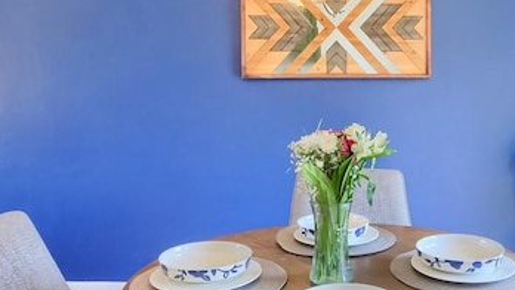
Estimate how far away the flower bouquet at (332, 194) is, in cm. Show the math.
Edges: (321, 128), (345, 280)
Real size: about 37.0 cm
Size in the image = sqrt((345 - 321)^2 + (280 - 128)^2) = 154 px
Focal length: about 470 px
Depth = focal length * real size / size in the image = 470 * 37.0 / 154 = 112.9 cm
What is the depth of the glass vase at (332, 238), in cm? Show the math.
Edges: (330, 202), (329, 283)
Real size: about 19.8 cm
Size in the image = sqrt((330 - 329)^2 + (283 - 202)^2) = 81 px
Depth = focal length * real size / size in the image = 470 * 19.8 / 81 = 114.9 cm
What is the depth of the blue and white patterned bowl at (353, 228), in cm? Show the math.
Edges: (296, 222), (367, 229)
Real size: about 22.8 cm
Size in the image = sqrt((367 - 296)^2 + (229 - 222)^2) = 71 px
Depth = focal length * real size / size in the image = 470 * 22.8 / 71 = 150.9 cm
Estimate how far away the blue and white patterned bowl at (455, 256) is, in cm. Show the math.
Edges: (415, 250), (504, 253)
Real size: about 24.0 cm
Size in the image = sqrt((504 - 415)^2 + (253 - 250)^2) = 89 px
Depth = focal length * real size / size in the image = 470 * 24.0 / 89 = 126.7 cm
